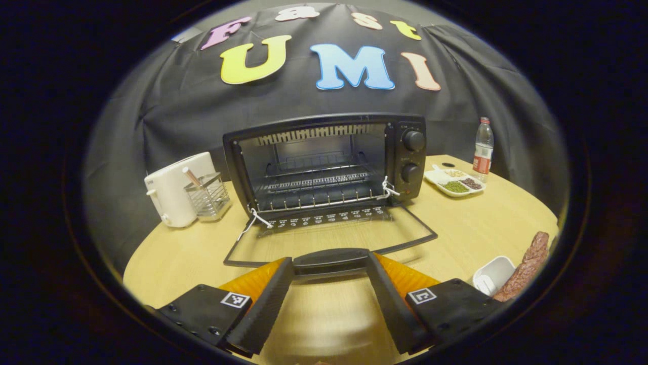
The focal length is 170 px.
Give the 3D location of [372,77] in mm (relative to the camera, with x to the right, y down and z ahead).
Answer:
(210, -530, 532)

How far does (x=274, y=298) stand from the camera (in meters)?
0.081

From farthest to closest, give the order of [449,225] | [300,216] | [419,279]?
[300,216] → [449,225] → [419,279]

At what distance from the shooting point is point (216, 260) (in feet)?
0.707

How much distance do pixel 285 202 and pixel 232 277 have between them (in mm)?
202

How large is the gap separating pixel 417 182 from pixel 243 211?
418 millimetres

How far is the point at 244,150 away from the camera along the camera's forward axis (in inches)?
10.02

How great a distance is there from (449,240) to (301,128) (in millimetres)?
316

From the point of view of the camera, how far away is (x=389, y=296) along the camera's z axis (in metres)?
0.072

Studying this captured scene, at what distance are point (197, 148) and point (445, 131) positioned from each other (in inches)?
46.88

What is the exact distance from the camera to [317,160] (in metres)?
0.499

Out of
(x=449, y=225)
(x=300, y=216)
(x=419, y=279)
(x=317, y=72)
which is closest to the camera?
(x=419, y=279)

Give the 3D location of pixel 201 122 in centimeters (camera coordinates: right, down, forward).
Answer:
(-53.1, -30.9, 50.4)

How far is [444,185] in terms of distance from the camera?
0.345 metres

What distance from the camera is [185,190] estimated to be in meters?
0.307

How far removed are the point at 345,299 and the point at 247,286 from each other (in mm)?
121

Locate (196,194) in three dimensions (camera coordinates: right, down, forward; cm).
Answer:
(-31.3, 2.6, 30.6)

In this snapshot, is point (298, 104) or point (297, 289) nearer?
point (297, 289)

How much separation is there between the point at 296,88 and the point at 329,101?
14.4 centimetres

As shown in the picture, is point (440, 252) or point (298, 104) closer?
point (440, 252)

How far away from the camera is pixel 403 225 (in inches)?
9.97

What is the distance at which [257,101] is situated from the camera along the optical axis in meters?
0.524

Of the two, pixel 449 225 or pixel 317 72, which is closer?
pixel 449 225
